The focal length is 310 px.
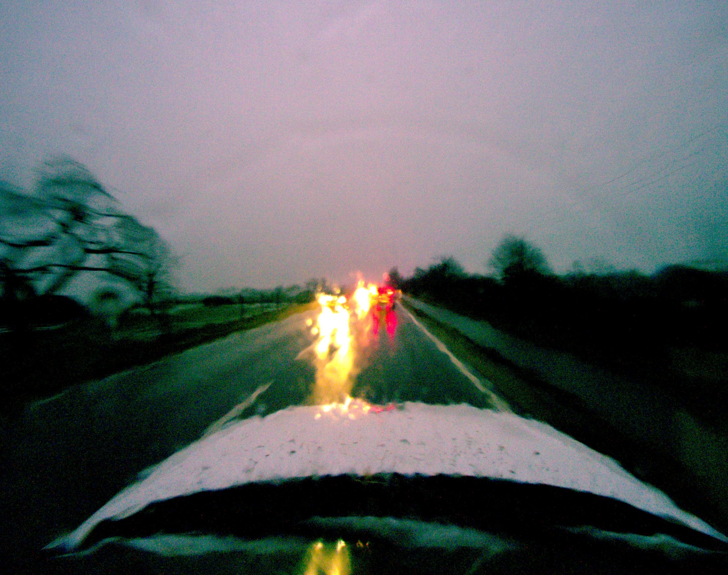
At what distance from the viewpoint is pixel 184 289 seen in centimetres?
1847

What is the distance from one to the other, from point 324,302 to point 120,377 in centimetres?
1902

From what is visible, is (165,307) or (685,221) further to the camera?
(165,307)

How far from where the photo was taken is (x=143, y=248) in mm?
13378

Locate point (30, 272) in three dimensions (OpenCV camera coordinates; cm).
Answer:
(-1552, -71, 1525)

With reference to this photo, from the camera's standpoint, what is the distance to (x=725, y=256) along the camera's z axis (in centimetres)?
544

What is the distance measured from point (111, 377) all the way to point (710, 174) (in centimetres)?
1212

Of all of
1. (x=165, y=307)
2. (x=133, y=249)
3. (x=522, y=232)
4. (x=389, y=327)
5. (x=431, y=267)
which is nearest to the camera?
(x=133, y=249)

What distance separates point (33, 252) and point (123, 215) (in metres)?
4.71

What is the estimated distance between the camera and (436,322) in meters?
14.1

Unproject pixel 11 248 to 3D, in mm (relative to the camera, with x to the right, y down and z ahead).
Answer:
(-15747, -1729, 14683)

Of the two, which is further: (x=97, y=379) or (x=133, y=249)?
(x=133, y=249)

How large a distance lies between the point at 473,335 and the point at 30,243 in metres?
19.9

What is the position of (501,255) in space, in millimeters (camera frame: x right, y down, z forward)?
(11499, -2648, 24950)

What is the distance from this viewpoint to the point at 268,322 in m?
16.8

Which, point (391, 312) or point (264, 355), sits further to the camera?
point (391, 312)

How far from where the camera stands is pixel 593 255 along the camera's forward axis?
968cm

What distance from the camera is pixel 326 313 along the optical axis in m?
25.2

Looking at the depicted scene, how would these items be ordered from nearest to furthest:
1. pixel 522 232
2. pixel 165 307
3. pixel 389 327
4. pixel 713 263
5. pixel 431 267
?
pixel 713 263 → pixel 165 307 → pixel 389 327 → pixel 522 232 → pixel 431 267

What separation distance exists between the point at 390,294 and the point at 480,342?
12850mm

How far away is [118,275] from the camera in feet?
52.7

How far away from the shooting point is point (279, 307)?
2901cm

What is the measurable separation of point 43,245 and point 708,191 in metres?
23.3
